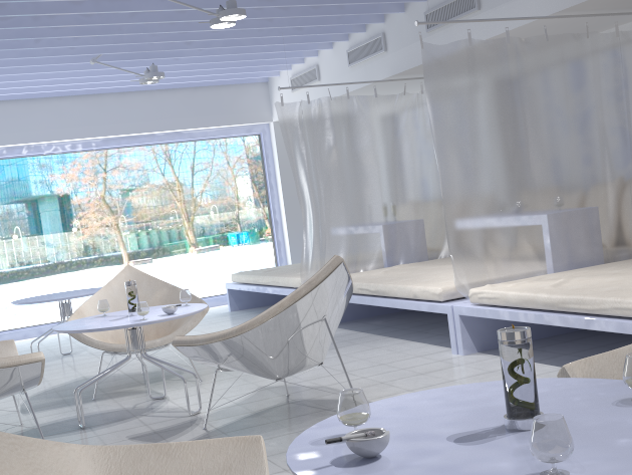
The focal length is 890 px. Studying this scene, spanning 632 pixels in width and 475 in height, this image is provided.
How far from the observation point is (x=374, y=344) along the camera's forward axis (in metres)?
6.06

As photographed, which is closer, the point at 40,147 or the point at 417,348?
the point at 417,348

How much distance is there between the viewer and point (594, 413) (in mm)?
1705

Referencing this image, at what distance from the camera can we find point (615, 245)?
5840 millimetres

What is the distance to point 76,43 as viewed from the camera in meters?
6.94

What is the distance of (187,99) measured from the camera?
9839 mm

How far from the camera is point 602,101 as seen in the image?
578cm

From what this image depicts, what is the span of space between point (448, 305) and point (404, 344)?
0.68 metres

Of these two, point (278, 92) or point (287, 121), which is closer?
point (287, 121)

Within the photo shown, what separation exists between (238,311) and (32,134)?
2800 mm

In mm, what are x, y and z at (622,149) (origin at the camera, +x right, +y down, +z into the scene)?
(2001, -575, 5856)

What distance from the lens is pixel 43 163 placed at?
35.8 feet

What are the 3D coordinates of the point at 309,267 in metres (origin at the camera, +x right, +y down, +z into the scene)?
(-0.05, 0.25, 7.35)

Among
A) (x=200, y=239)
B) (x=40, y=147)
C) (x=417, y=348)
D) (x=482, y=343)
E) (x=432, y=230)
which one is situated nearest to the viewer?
(x=482, y=343)

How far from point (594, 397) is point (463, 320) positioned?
136 inches

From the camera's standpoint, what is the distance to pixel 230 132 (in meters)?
10.2

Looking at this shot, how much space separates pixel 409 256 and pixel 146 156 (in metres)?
4.92

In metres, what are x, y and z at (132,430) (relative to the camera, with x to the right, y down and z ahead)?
(-0.92, 0.96, 4.41)

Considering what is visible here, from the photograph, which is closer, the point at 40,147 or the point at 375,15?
the point at 375,15

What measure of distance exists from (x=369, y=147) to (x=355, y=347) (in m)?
2.15

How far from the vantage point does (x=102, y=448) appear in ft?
6.80

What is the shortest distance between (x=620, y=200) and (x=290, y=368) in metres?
2.82

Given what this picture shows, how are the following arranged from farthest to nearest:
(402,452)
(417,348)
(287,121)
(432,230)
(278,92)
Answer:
(278,92) > (432,230) > (287,121) > (417,348) > (402,452)
